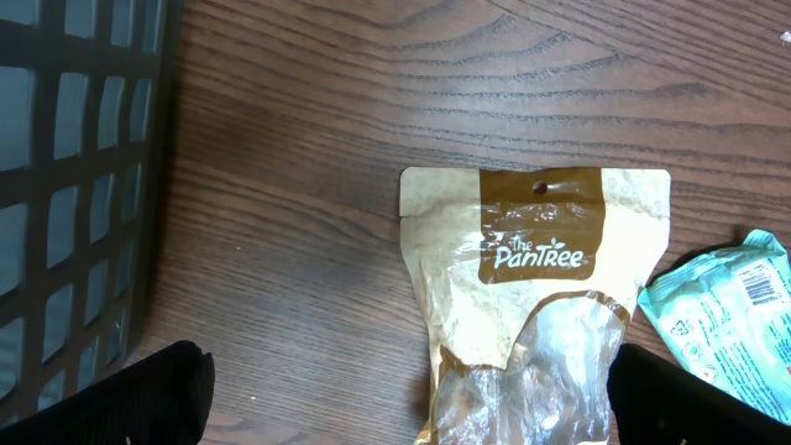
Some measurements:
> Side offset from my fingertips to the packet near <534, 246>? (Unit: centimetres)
7 to the right
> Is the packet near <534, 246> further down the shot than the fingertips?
no
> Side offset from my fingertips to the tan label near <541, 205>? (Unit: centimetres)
8 to the right
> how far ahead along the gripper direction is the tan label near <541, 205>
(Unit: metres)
0.13
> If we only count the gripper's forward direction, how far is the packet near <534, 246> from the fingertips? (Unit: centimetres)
12
